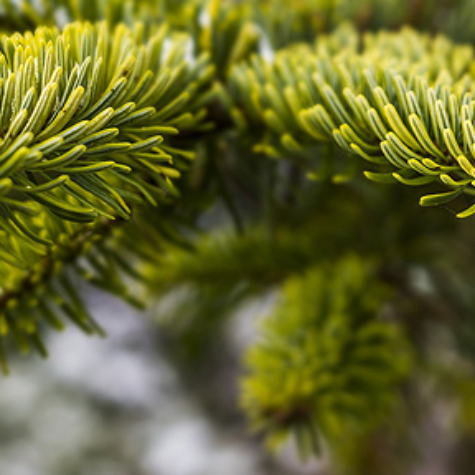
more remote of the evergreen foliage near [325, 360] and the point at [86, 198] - The evergreen foliage near [325, 360]
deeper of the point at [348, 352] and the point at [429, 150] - The point at [348, 352]
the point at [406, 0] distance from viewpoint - 38.1 centimeters
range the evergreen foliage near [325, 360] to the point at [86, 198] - 12.1 centimeters
